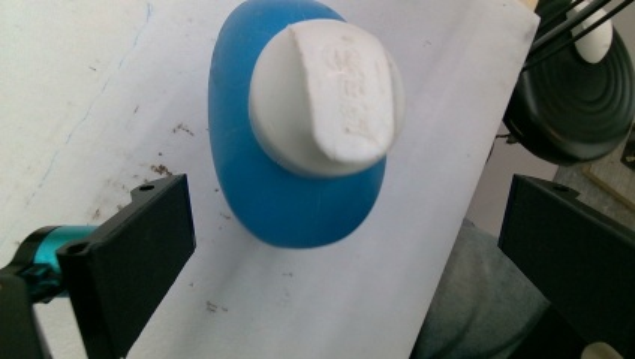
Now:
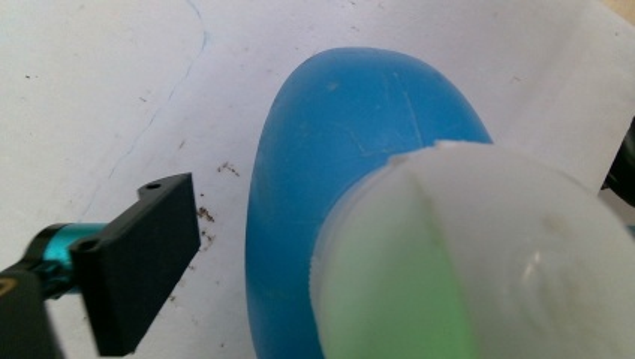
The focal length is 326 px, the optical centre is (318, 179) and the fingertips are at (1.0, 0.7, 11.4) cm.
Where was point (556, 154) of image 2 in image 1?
[463, 105]
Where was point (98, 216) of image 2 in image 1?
[59, 179]
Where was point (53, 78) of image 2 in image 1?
out of view
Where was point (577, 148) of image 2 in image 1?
[479, 99]
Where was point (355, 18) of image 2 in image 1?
out of view
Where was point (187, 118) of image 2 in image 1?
[139, 85]
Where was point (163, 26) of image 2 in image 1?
out of view
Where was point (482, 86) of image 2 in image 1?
[401, 49]
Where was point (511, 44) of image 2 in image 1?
[422, 13]
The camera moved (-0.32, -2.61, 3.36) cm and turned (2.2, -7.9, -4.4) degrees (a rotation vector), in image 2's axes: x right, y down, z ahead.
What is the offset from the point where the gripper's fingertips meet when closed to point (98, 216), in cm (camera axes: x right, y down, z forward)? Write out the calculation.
Match in image 1: (59, 179)
Lens distortion: small
Without the rotation = (59, 179) rotated by (-2.2, 7.9, 4.4) degrees = (126, 175)
Shift in y = 175 - 216 = -41 px
Pixels from centre = 175 - 179 = -4 px
Depth = (focal length * move down - pixels from centre * move ahead) / shift = (326 * (-2.61) - (-4) * 3.36) / (-41) = (-850.86 - (-13.44)) / (-41) = -837.42 / (-41) = 20.4 cm
Right of the camera = (x - centre x) * depth / focal length = (98 - 318) * 20.4 / 326 = -13.8 cm
Down from the camera = (y - centre y) * depth / focal length = (216 - 179) * 20.4 / 326 = 2.3 cm
Offset = (right, down, depth) - fingertips = (-13.8, 2.3, 20.4) - (1.0, 0.7, 11.4) = (-14.8, 1.6, 9.0) cm
If I closed now, would that point be between the fingertips? no
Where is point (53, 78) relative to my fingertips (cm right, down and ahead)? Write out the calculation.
Match in image 1: out of view, so can't triangulate
Depth by eye: about 20.4 cm
Right of the camera: about -16.8 cm
Down from the camera: about -6.4 cm
Offset = (right, down, depth) - fingertips = (-16.8, -6.4, 20.4) - (1.0, 0.7, 11.4) = (-17.8, -7.1, 9.0) cm
If I closed now, would that point be between the fingertips? no
